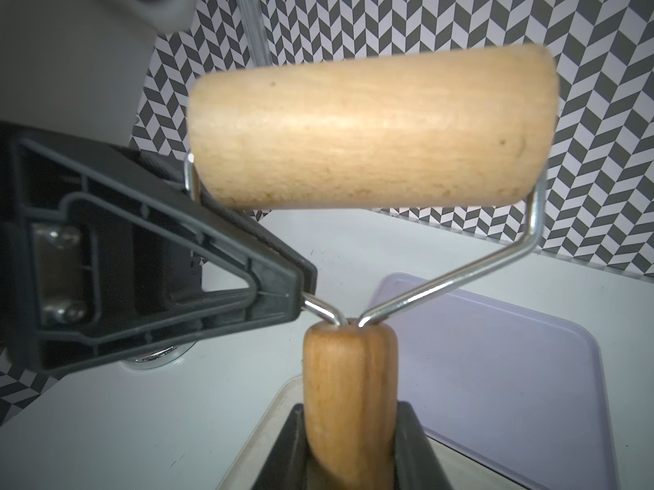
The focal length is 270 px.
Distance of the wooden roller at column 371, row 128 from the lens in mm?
66
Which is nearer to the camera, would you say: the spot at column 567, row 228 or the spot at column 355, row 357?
spot at column 355, row 357
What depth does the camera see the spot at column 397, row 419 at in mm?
73
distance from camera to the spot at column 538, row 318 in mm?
422
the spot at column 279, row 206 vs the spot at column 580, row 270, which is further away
spot at column 580, row 270
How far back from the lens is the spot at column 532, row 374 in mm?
359
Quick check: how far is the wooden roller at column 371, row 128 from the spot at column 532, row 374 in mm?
435
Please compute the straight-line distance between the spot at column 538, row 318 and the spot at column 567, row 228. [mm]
162
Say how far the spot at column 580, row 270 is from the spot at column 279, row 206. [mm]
609
